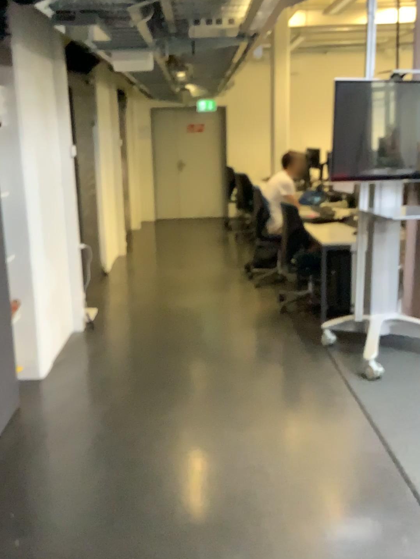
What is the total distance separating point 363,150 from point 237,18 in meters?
1.44

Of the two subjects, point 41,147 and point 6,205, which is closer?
point 6,205

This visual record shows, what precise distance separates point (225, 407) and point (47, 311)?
1510 mm

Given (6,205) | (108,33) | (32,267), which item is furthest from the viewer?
(32,267)

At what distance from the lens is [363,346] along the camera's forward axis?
4.36 metres

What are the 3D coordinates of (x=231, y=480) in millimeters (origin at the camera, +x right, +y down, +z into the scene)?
(99, 922, 2921)

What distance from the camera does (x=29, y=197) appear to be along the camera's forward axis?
3891 millimetres

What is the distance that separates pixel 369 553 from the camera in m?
2.43

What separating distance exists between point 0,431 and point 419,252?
10.5ft

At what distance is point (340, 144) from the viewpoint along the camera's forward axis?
13.2 ft

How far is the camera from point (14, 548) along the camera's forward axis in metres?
2.48

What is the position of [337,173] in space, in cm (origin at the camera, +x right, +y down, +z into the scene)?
(82, -69, 408)

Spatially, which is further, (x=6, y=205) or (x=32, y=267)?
(x=32, y=267)

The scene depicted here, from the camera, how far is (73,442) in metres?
3.29

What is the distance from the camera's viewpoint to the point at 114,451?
3194 millimetres

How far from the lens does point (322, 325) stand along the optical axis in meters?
4.80

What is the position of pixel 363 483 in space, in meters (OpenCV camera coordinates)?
(0.69, 0.92, 2.88)

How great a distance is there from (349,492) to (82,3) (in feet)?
7.72

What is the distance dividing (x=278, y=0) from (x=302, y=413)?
216cm

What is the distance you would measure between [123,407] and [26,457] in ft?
2.26

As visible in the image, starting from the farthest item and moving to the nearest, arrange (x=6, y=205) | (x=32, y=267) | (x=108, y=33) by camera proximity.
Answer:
(x=32, y=267) → (x=6, y=205) → (x=108, y=33)

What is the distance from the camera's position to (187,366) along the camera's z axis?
4289 mm
